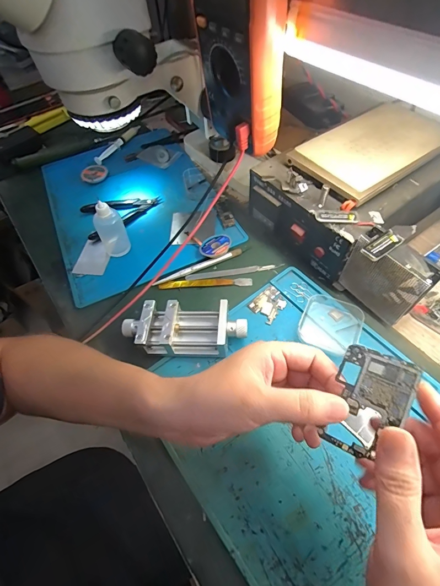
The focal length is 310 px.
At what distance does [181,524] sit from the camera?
0.264 m

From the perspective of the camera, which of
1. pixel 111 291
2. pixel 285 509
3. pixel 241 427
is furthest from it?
pixel 111 291

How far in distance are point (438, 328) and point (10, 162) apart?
2.385 feet

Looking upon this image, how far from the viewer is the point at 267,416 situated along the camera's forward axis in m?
0.200

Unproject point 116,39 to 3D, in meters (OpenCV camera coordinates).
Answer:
(-0.096, -0.236, 0.286)

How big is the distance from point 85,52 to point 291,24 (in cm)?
19.2

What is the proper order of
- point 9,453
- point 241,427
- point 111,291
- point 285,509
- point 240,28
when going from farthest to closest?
point 9,453
point 111,291
point 285,509
point 240,28
point 241,427

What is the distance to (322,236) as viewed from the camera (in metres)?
0.344

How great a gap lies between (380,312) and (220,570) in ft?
0.944

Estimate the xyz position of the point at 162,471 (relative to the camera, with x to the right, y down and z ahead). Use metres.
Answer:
(-0.053, 0.166, 0.286)

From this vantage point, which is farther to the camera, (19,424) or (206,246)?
(19,424)

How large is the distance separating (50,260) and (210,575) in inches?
16.71

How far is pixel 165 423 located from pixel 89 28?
349 millimetres

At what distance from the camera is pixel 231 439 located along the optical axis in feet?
0.969

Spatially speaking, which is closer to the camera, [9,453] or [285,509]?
[285,509]

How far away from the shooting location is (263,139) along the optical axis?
1.011 ft

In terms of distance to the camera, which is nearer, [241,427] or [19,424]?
[241,427]

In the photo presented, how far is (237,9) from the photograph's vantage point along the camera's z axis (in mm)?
232

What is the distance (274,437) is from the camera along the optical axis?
294 millimetres

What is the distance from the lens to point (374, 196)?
344 mm

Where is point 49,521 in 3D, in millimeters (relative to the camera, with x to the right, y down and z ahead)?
(-238, 319, 430)

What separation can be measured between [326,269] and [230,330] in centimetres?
14.1

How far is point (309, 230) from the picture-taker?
35.8 cm
